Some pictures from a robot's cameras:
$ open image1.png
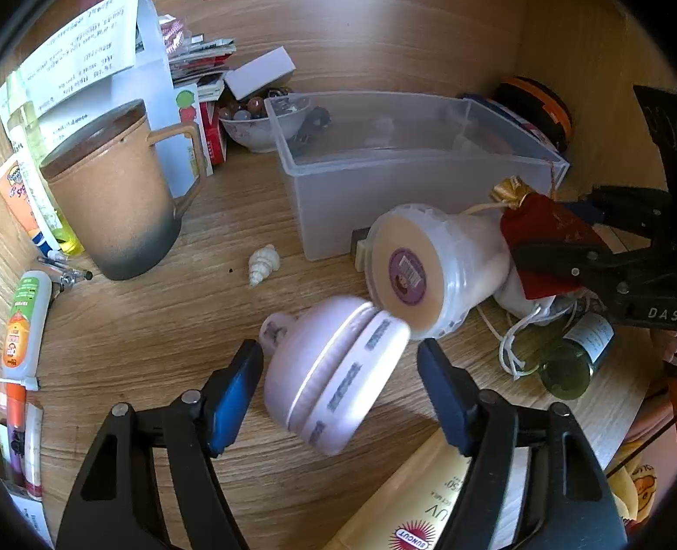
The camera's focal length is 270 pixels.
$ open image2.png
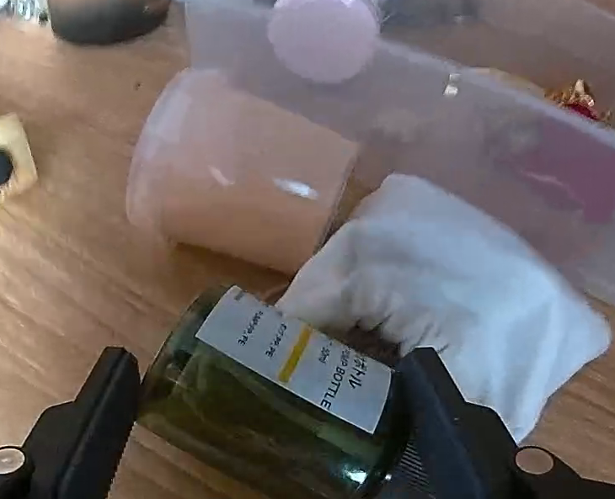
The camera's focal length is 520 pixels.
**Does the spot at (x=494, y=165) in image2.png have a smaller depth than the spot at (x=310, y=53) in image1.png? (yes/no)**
yes

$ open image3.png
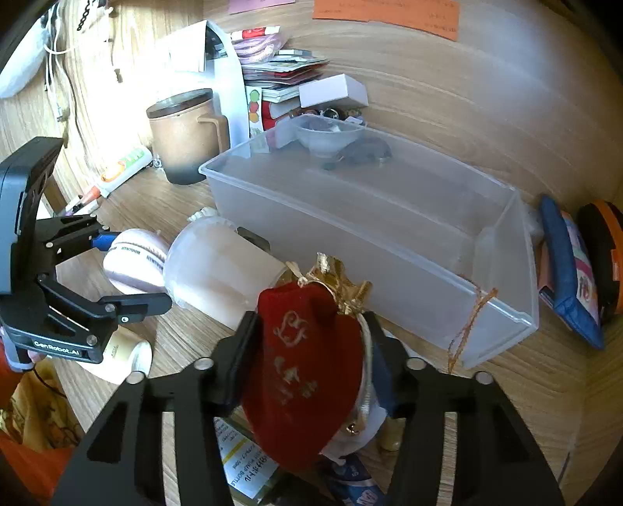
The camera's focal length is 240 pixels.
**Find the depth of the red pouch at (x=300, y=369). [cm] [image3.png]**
8.5 centimetres

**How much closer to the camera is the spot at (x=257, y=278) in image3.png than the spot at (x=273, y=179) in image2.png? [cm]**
3.0 centimetres

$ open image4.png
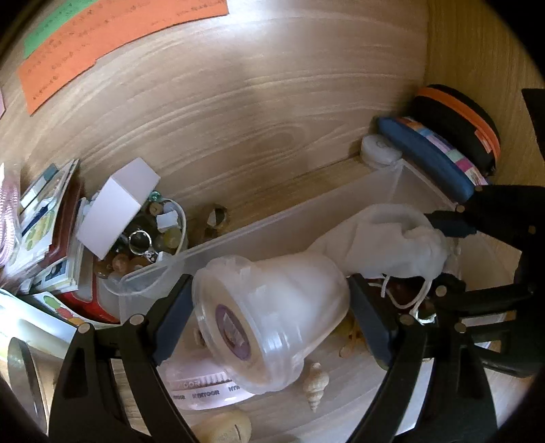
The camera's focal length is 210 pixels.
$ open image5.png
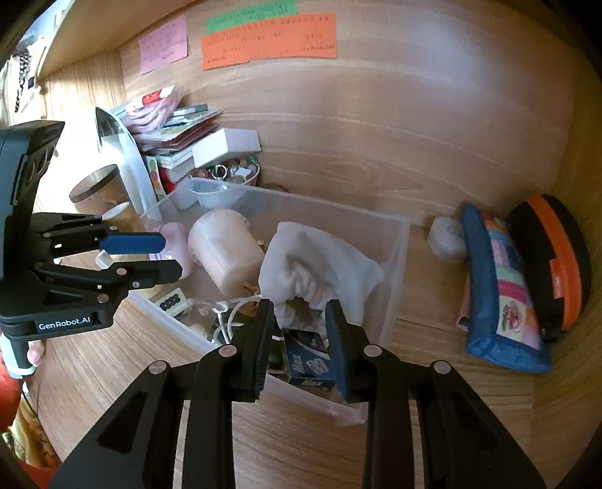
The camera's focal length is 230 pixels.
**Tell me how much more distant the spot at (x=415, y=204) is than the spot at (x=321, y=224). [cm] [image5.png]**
5.8 centimetres

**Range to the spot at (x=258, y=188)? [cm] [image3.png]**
14.9 centimetres

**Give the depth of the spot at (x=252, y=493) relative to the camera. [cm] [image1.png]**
9.0 centimetres

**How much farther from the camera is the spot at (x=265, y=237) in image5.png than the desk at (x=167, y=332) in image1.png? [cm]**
13.1 centimetres

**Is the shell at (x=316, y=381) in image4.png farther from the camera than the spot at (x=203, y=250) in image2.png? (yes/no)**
no

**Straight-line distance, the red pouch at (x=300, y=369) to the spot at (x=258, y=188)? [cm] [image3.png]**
11.2 centimetres

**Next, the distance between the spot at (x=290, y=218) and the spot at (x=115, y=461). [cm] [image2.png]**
9.5 centimetres

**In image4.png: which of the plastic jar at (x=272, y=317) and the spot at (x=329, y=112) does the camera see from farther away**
the spot at (x=329, y=112)

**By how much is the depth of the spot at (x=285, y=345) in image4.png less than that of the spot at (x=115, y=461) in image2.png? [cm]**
2.3 centimetres

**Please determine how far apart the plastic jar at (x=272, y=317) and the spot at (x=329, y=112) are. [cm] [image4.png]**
23.9 centimetres

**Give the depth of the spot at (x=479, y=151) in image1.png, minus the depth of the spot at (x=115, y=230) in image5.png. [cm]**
13.8 centimetres

